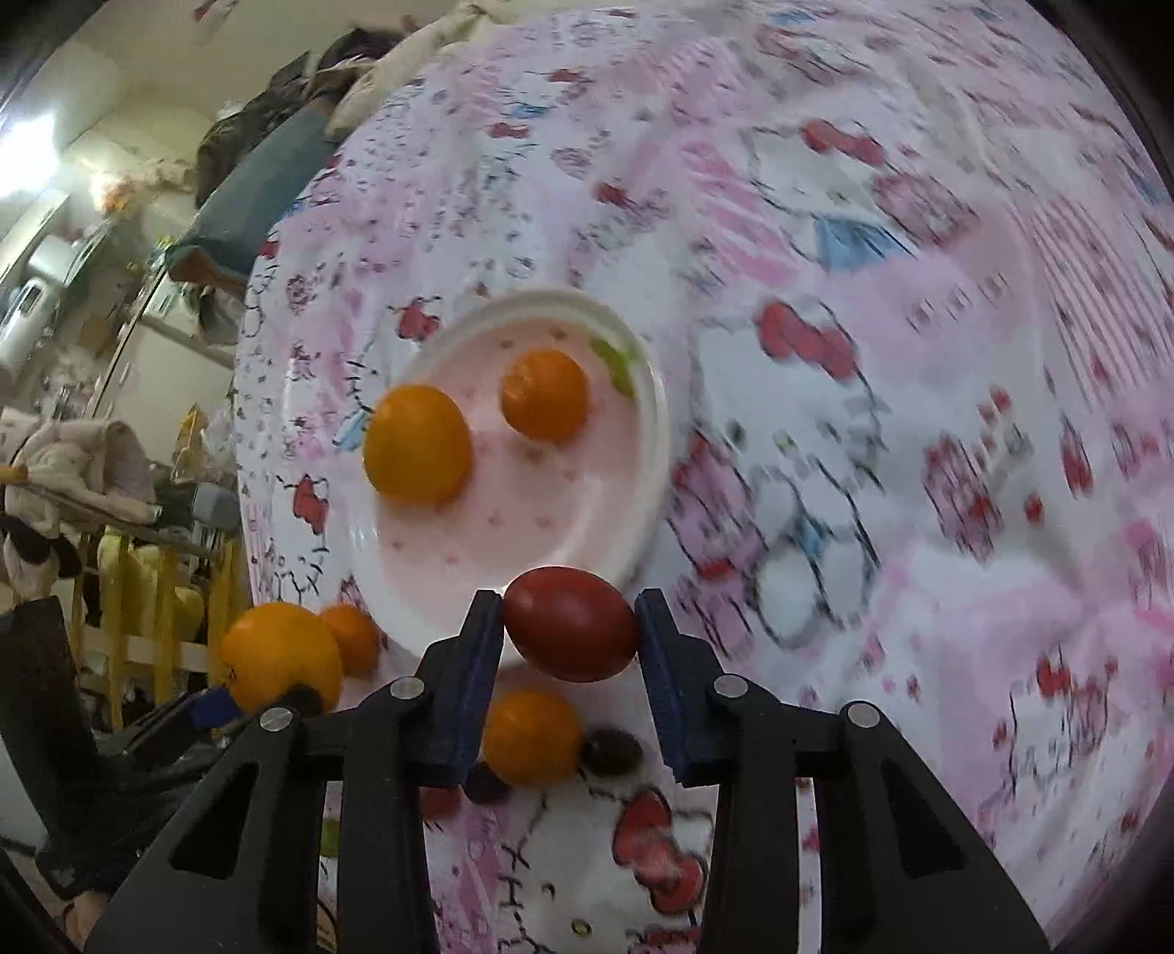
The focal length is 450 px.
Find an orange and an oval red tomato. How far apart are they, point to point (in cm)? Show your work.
Orange: at (417, 445), depth ~ 21.3 cm
Oval red tomato: at (569, 621), depth ~ 11.1 cm
Offset in the image plane ~ 9.2 cm
Depth offset = 21.3 - 11.1 = 10.2 cm
Distance = sqrt(offset in the image plane**2 + depth offset**2) = sqrt(9.2**2 + 10.2**2) = 13.7 cm
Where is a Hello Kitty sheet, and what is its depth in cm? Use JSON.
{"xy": [882, 236], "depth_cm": 15.2}
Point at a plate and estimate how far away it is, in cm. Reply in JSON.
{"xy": [580, 505], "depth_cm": 20.7}
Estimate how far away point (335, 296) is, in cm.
36.4
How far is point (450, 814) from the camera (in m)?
0.182
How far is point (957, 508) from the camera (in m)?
0.123
